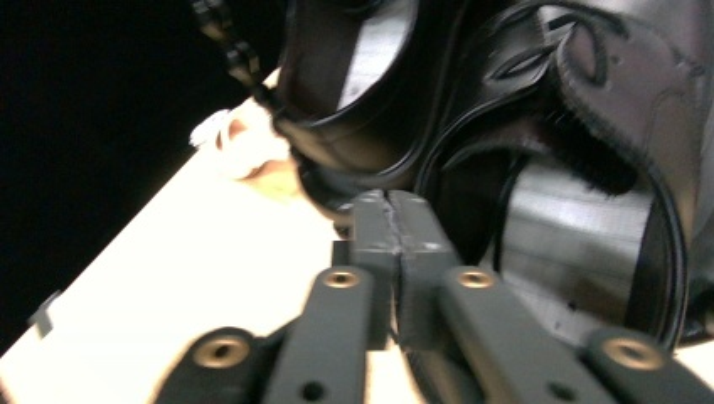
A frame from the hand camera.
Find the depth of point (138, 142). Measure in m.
0.991 metres.
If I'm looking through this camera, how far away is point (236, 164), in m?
0.451 metres.
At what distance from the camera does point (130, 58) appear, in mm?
905 millimetres.
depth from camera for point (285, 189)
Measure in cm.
42.7 centimetres.
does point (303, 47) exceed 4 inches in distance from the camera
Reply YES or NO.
YES.
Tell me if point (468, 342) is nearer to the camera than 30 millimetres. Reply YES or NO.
NO.
